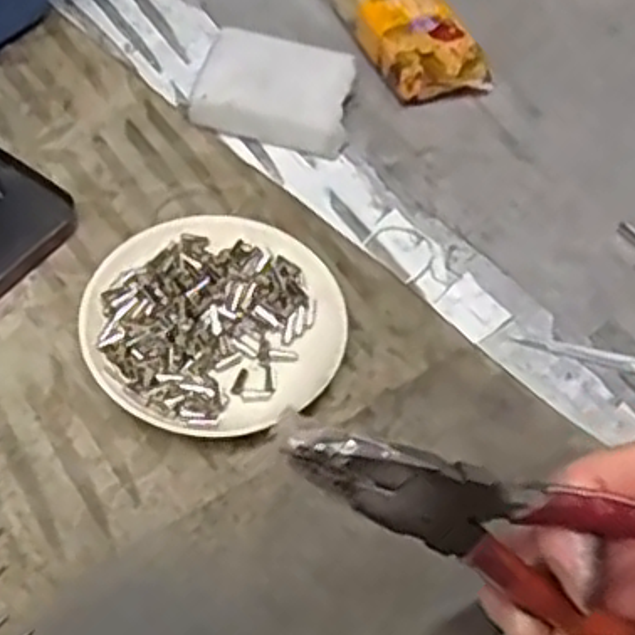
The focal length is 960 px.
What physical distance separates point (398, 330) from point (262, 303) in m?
0.07

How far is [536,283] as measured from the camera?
489 mm

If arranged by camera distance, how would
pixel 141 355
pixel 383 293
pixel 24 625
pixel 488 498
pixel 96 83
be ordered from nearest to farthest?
pixel 488 498 → pixel 24 625 → pixel 141 355 → pixel 383 293 → pixel 96 83

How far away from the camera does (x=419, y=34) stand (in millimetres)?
547

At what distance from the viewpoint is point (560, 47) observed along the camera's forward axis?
59.1cm

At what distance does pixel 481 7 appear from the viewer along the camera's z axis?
599 millimetres

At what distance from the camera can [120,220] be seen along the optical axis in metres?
0.49

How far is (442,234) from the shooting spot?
1.650ft

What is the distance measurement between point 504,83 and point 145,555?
1.116ft

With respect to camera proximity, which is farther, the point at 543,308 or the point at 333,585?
the point at 543,308

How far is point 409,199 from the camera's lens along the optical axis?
1.691ft

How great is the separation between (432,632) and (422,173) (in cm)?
25.5

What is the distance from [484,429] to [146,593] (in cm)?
16.4

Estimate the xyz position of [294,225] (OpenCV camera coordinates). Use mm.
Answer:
(-12, -46, 501)

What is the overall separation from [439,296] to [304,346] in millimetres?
76

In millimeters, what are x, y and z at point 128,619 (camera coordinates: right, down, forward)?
(-76, 121, 371)

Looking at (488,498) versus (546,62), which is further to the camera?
(546,62)

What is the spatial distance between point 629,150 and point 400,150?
0.402 ft

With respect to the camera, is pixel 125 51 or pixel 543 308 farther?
pixel 125 51

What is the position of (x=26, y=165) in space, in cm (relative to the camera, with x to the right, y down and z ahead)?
(-15.3, -7.9, 50.4)

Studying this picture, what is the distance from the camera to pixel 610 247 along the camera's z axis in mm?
503

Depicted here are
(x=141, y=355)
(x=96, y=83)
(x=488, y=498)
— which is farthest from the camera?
(x=96, y=83)

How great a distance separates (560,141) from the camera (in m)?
0.55
